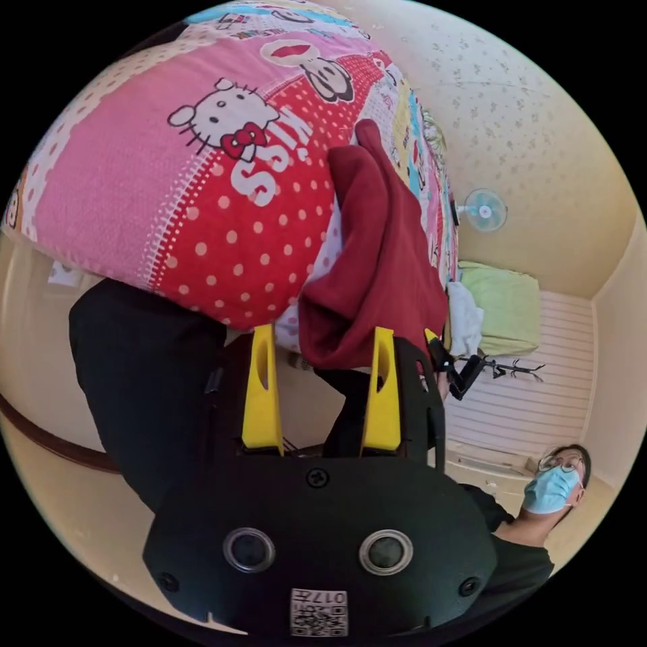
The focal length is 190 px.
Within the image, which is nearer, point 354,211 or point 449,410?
point 354,211

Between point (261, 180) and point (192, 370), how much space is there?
5.64 inches

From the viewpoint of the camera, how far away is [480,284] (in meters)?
1.837

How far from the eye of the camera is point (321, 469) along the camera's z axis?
48 mm

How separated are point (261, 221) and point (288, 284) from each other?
5.3cm

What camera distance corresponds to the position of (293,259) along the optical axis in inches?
5.51

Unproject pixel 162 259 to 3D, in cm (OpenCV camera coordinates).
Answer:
(-9.4, -4.1, 8.1)

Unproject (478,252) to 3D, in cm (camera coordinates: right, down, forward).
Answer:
(186.7, -94.6, 173.7)

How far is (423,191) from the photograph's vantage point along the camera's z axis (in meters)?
0.492

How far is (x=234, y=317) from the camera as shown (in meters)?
0.139

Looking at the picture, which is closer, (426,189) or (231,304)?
(231,304)

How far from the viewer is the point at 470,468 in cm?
108.9

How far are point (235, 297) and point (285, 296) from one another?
0.040 meters

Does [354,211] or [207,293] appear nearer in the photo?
[207,293]

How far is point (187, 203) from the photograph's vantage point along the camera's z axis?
7.6cm

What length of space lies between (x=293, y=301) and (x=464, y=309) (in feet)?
3.062

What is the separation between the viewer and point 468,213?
3.716ft

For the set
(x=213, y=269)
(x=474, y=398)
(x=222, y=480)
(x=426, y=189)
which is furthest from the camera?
(x=474, y=398)

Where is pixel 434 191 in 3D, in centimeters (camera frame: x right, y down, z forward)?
(46.9, -59.8, 60.3)

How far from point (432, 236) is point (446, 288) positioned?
38.4 cm

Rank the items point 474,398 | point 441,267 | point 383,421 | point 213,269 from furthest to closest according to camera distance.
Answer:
point 474,398, point 441,267, point 213,269, point 383,421

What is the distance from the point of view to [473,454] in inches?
66.17
